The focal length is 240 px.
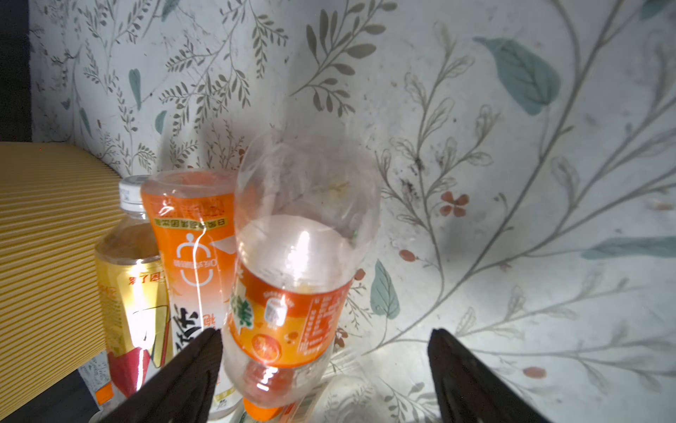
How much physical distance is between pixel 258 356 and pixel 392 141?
0.110m

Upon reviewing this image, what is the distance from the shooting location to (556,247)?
3.67 inches

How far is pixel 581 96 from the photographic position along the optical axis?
0.081m

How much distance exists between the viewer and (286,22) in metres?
0.126

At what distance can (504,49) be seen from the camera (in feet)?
0.288

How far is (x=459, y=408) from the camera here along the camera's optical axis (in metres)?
0.078

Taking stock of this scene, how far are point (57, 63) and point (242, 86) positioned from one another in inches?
11.18

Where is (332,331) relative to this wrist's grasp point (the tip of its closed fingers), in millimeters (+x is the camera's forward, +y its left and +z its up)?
(18, -4, -5)

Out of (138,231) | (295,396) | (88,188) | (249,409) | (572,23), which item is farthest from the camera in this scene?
(88,188)

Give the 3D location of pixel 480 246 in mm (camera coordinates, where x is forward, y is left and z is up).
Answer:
(106, -69, -17)

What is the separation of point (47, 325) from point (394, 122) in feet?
1.017

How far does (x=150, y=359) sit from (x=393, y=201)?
20.5 centimetres

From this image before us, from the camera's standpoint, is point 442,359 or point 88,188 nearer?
point 442,359

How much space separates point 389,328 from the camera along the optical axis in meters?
0.137

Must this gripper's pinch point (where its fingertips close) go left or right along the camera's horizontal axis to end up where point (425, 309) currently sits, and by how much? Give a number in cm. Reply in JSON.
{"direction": "right", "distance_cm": 5.4}

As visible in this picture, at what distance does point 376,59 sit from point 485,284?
0.358 ft

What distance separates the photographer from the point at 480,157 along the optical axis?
3.88 inches

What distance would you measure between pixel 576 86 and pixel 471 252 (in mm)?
67

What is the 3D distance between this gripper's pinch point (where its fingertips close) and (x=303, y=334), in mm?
10

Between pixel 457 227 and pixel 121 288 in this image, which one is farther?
pixel 121 288

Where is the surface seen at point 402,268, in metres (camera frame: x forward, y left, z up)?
(0.126, -0.041, -0.031)

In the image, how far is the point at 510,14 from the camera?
85mm

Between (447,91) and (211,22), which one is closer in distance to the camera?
(447,91)

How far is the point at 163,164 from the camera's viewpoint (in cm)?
20.9

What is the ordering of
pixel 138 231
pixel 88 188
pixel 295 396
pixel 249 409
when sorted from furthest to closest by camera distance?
pixel 88 188, pixel 138 231, pixel 249 409, pixel 295 396

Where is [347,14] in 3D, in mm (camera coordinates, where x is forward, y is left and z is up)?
(111, -10, 84)

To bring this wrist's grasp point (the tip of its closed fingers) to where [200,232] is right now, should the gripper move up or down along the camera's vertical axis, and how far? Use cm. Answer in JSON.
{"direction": "up", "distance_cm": 3.8}
